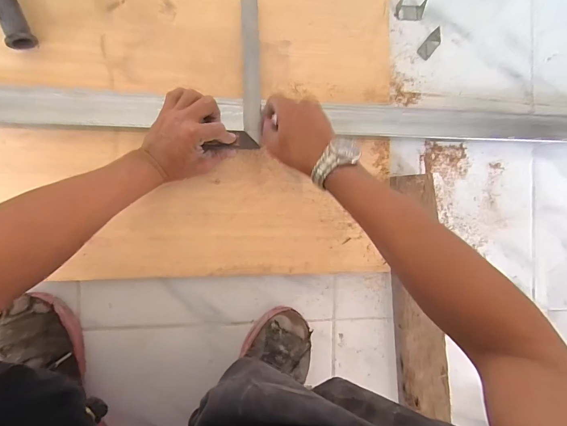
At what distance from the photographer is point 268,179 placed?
506 mm

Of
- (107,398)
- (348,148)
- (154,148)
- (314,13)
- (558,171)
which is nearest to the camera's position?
(348,148)

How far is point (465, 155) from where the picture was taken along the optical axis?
1.920 ft

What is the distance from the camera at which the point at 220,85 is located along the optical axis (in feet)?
1.617

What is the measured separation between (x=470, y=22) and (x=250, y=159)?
1.589 ft

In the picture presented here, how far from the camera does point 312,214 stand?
51.8 centimetres

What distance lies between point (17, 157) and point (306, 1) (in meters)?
0.510

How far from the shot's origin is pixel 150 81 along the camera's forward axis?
1.564 ft

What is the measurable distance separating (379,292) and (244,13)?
1.659 feet

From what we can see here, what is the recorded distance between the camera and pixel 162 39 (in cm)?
48.5

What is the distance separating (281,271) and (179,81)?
0.339 metres

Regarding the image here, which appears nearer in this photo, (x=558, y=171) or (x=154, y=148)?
(x=154, y=148)

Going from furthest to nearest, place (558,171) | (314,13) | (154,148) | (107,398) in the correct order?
(558,171) → (314,13) → (107,398) → (154,148)

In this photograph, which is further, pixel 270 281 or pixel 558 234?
pixel 558 234

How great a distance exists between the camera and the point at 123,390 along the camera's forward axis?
479 millimetres

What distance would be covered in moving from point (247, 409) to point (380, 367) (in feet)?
1.116

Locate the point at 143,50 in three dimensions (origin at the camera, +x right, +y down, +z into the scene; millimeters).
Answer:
(-216, -250, 479)

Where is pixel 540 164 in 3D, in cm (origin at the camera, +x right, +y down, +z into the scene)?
(48.1, -9.1, 60.0)

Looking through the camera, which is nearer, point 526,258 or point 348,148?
point 348,148

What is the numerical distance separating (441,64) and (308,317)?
51.3 centimetres

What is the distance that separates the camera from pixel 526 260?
1.993 feet

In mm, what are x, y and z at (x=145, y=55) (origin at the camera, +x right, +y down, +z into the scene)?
(-214, -242, 478)

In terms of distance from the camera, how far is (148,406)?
483mm
